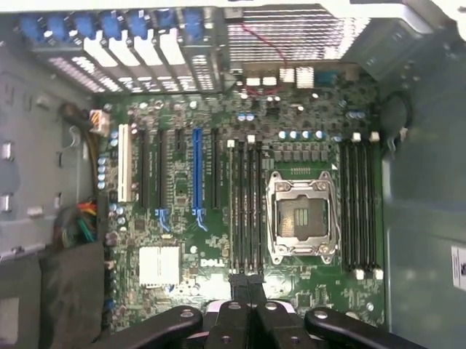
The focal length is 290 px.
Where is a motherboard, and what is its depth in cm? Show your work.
Position in the image: (235, 182)
Endpoints: (109, 207), (380, 199)
Size in pixels = √((380 - 109)² + (207 - 199)²) = 271 px
Actual size ≈ 30.3 cm
Depth = focal length × actual size / size in pixels = 290 × 30.3 / 271 = 32.4 cm
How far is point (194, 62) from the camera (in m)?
0.249
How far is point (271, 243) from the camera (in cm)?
31.9
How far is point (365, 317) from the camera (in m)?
0.314
